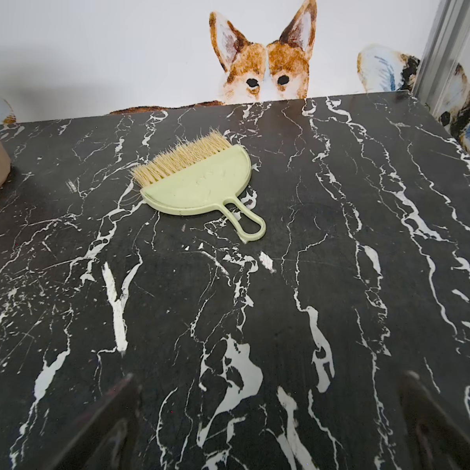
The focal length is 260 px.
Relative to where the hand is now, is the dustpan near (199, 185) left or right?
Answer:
Pretty sure it's left.
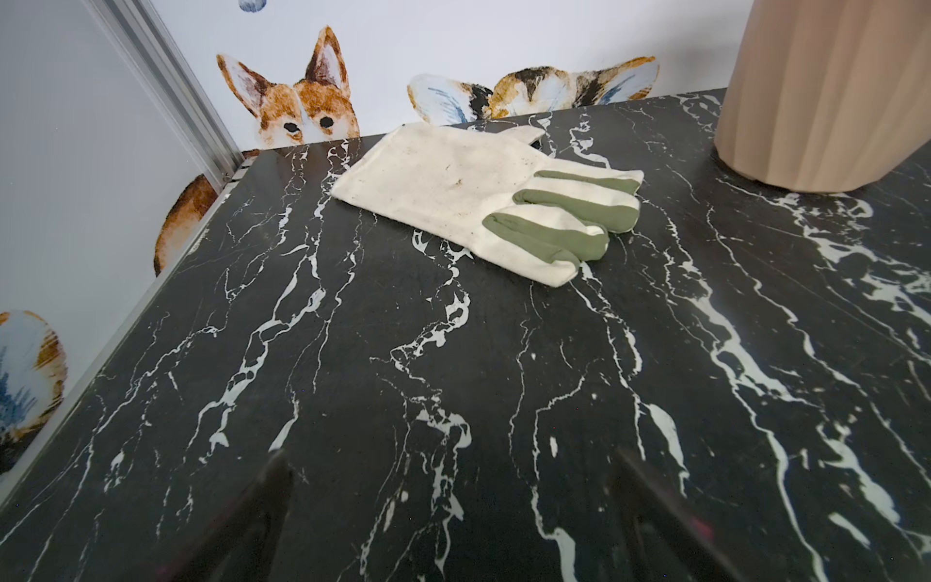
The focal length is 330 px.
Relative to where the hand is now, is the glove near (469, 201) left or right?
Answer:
Pretty sure it's right.
